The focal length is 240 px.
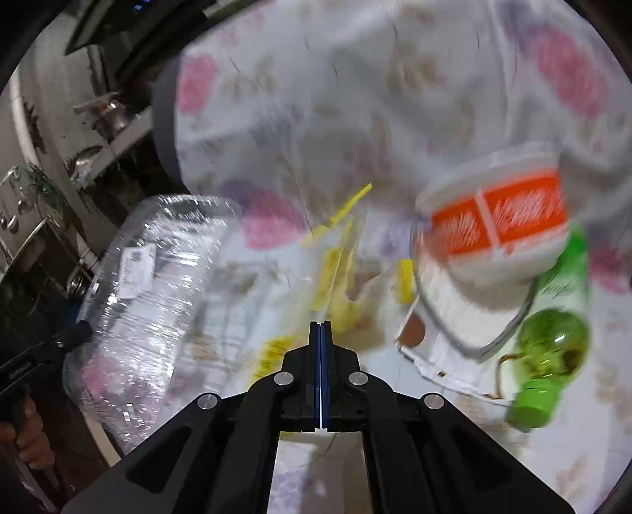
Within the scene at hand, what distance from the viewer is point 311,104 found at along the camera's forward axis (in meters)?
0.21

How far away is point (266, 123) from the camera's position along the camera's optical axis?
0.799 ft

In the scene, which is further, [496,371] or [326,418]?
[496,371]

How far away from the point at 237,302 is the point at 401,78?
0.941 ft

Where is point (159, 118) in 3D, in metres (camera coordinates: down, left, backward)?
(-0.282, 0.296, -0.316)

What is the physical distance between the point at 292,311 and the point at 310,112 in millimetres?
205

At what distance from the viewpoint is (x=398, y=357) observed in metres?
0.17

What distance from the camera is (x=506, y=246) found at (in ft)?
0.38

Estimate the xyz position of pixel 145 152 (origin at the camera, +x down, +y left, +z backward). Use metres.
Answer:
(-0.688, 1.018, -1.042)

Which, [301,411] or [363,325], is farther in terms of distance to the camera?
[363,325]

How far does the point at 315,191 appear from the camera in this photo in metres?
0.29

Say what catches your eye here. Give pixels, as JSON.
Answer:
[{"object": "green plastic bottle", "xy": [549, 356]}]

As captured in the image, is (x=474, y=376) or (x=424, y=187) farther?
(x=424, y=187)

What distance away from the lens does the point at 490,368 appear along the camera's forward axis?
5.46 inches

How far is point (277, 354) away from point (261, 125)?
0.815 feet

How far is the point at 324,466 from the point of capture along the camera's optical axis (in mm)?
115

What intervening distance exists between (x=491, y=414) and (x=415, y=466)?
13.3 cm

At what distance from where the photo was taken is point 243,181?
318mm
